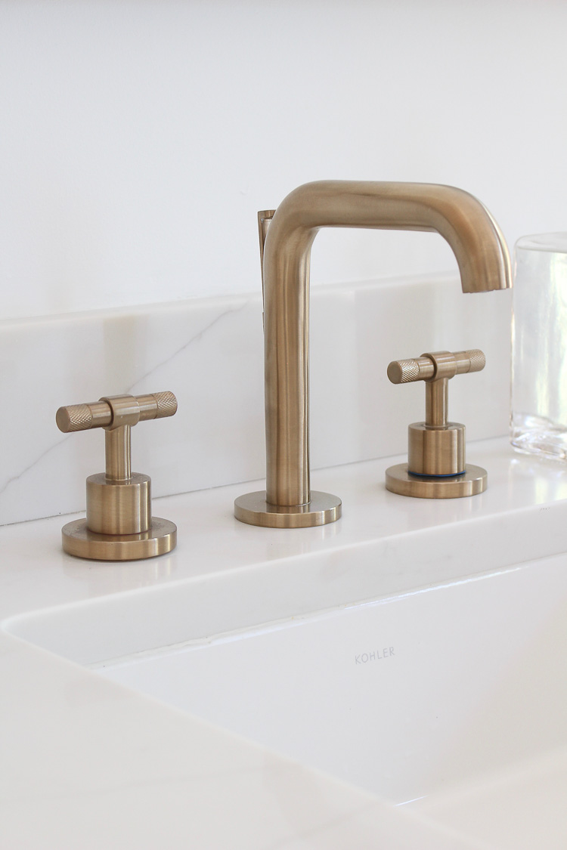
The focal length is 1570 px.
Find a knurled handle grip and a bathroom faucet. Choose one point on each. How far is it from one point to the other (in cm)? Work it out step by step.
Knurled handle grip: at (111, 409), depth ≈ 74.8 cm
Bathroom faucet: at (293, 313), depth ≈ 80.2 cm
Offset in the image plane ≈ 10.1 cm
Depth offset = 80.2 - 74.8 = 5.4 cm
Straight-line distance = sqrt(offset in the image plane^2 + depth offset^2) = sqrt(10.1^2 + 5.4^2) = 11.5 cm
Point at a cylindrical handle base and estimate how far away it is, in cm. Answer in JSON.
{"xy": [118, 504], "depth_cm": 76.4}
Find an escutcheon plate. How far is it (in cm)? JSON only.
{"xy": [119, 542], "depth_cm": 75.8}
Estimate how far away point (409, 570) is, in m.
0.791
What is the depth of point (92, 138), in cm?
83.5
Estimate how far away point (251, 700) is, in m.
0.733
